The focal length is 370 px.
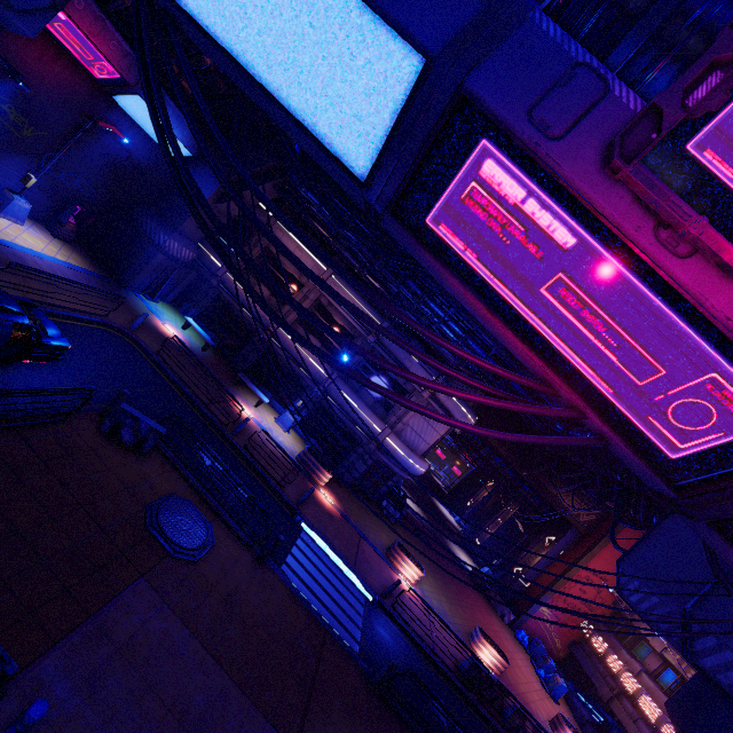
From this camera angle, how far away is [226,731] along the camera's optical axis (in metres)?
7.05

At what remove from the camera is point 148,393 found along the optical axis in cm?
1440

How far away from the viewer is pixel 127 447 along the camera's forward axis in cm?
1088

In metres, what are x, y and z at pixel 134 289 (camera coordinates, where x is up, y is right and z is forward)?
(4.38, -13.14, 20.77)

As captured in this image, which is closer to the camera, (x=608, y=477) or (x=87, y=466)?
(x=87, y=466)

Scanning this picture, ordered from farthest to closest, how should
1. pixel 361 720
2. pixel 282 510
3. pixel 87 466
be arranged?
pixel 282 510 > pixel 361 720 > pixel 87 466

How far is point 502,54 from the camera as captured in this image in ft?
10.9

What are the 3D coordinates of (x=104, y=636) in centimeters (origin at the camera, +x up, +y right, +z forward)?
(-492, -477, 668)

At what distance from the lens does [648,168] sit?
116 inches

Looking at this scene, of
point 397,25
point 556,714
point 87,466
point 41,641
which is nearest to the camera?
point 397,25

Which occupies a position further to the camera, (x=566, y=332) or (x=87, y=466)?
(x=87, y=466)

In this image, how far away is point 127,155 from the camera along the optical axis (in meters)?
18.8

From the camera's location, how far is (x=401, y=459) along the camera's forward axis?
2316 cm

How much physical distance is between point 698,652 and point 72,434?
1566 cm

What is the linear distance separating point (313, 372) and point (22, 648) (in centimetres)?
1822

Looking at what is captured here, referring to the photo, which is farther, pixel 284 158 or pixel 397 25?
pixel 284 158

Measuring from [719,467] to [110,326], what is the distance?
19.4 m

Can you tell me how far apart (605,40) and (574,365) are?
3.24 m

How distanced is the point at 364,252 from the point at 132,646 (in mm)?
14548

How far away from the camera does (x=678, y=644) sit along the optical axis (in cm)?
977

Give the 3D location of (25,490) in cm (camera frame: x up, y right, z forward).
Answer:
(-257, -705, 758)

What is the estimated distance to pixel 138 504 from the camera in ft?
31.4

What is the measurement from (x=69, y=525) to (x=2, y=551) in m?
1.29
